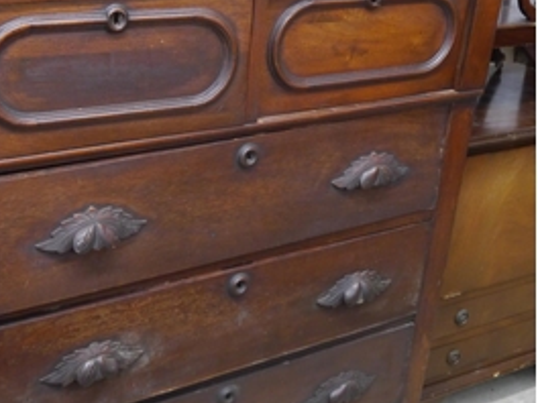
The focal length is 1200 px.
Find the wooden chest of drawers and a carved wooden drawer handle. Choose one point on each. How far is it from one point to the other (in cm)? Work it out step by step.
Wooden chest of drawers: at (164, 204), depth ≈ 173.1 cm
Carved wooden drawer handle: at (92, 231), depth ≈ 165.9 cm
Gap in the image plane ≈ 10.2 cm
Depth gap = 173.1 - 165.9 = 7.2 cm
Total distance = √(gap in the image plane² + depth gap²) = √(10.2² + 7.2²) = 12.5 cm
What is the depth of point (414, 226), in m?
2.017
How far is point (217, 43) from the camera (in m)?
1.679
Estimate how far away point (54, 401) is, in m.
1.768
